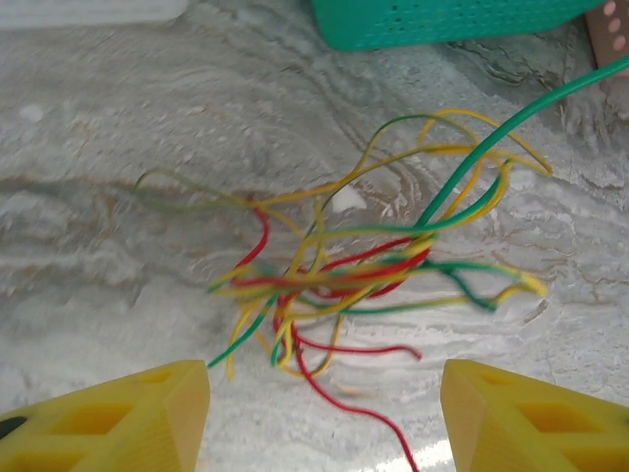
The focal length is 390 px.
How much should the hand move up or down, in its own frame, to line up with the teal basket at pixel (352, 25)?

up 8.6 cm

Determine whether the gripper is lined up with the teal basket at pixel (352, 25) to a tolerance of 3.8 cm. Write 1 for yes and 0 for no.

0

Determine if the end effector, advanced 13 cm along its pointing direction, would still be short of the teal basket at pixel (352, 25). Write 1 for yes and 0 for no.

1

